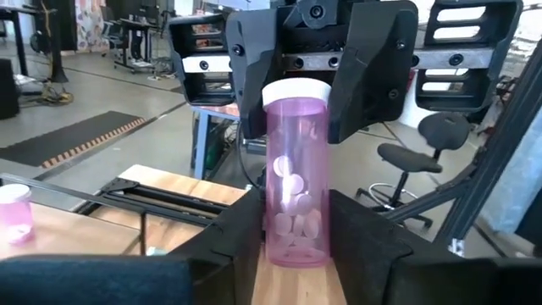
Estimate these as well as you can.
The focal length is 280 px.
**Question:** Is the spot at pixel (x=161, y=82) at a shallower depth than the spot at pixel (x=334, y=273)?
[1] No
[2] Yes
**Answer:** [1]

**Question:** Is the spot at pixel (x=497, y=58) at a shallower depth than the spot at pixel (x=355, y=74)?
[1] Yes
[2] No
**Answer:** [2]

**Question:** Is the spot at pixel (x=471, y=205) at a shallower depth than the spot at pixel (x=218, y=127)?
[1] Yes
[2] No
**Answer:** [1]

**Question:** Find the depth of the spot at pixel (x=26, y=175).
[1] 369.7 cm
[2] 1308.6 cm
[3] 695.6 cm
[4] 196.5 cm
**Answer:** [4]

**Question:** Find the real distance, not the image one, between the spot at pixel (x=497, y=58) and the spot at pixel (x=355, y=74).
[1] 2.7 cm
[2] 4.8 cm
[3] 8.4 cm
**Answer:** [3]

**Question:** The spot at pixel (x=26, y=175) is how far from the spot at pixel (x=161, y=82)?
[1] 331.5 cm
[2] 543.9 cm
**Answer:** [1]

